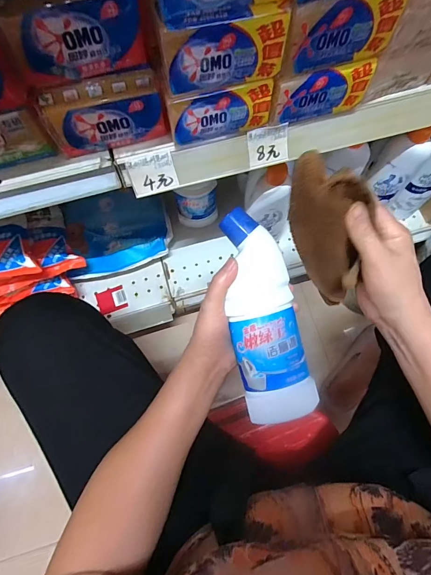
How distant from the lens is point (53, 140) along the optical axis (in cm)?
35.4

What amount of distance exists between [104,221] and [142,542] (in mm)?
517

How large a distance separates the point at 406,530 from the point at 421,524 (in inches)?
1.08

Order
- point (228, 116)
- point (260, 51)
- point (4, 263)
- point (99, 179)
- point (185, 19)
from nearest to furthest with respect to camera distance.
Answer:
point (185, 19), point (260, 51), point (228, 116), point (99, 179), point (4, 263)

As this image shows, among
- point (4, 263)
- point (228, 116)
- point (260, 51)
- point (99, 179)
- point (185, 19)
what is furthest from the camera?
point (4, 263)

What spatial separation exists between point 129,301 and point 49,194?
0.308 metres

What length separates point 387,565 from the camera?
0.222m

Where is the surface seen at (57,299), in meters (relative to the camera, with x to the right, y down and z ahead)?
(-0.197, 0.015, 0.436)

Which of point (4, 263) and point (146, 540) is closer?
point (146, 540)

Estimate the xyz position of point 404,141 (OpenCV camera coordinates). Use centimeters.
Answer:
(28.4, -21.9, 49.8)

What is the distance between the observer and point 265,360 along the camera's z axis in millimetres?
360

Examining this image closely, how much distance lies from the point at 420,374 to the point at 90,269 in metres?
0.553

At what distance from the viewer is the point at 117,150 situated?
15.25 inches

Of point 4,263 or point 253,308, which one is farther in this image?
point 4,263

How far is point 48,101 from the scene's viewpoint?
0.326 metres

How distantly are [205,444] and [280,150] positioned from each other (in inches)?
14.97

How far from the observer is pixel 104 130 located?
1.167 ft

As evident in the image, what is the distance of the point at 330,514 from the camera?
0.972 feet

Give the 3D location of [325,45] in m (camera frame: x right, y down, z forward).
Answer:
(0.103, -0.226, 0.311)

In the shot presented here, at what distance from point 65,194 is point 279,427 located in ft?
1.479

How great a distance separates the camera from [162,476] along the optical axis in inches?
13.18

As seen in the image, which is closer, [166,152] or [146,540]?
[146,540]

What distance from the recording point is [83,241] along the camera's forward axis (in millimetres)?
652
